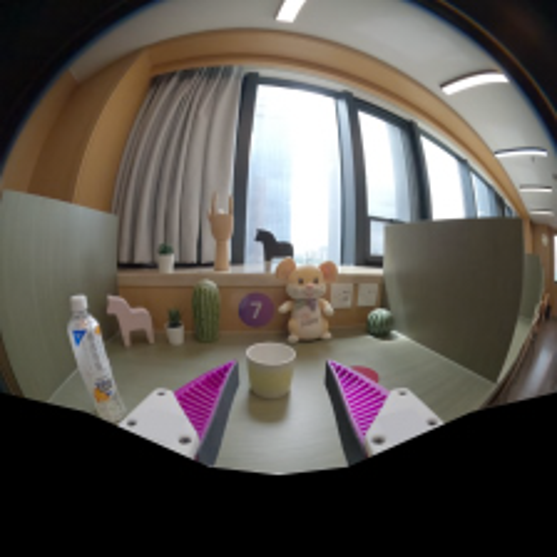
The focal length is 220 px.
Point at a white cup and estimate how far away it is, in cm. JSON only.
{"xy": [269, 371], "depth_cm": 35.6}
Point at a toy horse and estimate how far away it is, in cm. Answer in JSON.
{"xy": [130, 319], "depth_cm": 51.3}
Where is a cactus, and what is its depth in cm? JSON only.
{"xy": [207, 307], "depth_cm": 59.3}
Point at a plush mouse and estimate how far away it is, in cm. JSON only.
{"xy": [307, 302], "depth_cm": 65.1}
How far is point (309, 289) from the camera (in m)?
0.624
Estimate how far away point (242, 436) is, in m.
0.266
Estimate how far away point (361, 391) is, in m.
0.101
